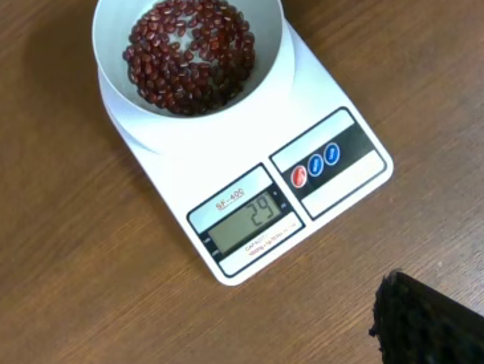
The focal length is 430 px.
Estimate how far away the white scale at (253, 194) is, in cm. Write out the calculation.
True size ≈ 15.2 cm
Edges: (157, 188), (326, 70)
Apparent size = √((326 − 157)² + (188 − 70)²) = 206 px
Distance = focal length × true size ÷ apparent size = 430 × 15.2 ÷ 206 = 31.7 cm
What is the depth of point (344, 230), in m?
0.319
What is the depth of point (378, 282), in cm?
31.0
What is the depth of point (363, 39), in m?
0.343
